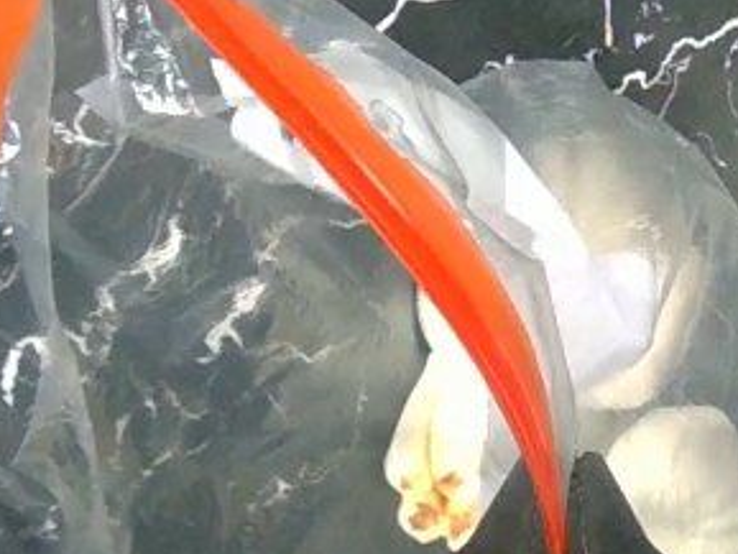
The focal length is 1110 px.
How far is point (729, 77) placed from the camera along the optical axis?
32.8 centimetres

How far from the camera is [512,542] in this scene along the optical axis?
10.7 cm

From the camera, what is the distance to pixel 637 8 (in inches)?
13.33

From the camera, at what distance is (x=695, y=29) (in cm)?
33.2

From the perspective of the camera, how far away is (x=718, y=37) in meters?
0.329

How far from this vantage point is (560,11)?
347 millimetres

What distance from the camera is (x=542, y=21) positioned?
34.9 cm
